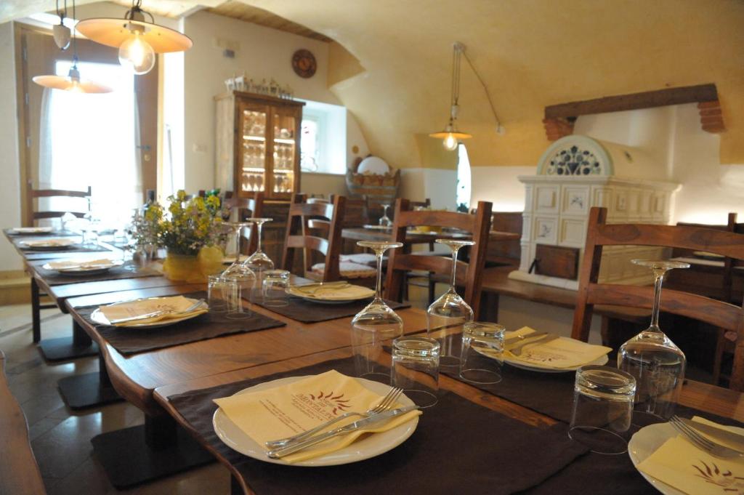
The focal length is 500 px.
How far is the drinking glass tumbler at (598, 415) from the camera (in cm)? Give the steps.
Opposite edges: (607, 367), (596, 453)
Actual size across the view: about 12.0 cm
Size in the image = sqrt((607 - 596)^2 + (453 - 367)^2) = 87 px
Depth = focal length * actual size / size in the image = 500 * 12.0 / 87 = 69.0 cm
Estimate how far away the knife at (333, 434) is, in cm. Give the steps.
Opposite edges: (272, 458), (415, 405)
Actual size across the view: about 19.4 cm
Size in the image = sqrt((415 - 272)^2 + (458 - 405)^2) = 153 px
Depth = focal length * actual size / size in the image = 500 * 19.4 / 153 = 63.4 cm
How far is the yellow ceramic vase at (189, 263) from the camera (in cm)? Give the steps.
Opposite edges: (163, 269), (223, 261)
Actual size across the view: about 21.8 cm
Size in the image = sqrt((223 - 163)^2 + (269 - 261)^2) = 61 px
Depth = focal length * actual size / size in the image = 500 * 21.8 / 61 = 178.7 cm
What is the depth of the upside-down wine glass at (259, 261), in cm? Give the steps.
Opposite edges: (259, 217), (259, 296)
Actual size across the view: about 26.4 cm
Size in the image = 296 - 217 = 79 px
Depth = focal length * actual size / size in the image = 500 * 26.4 / 79 = 167.1 cm
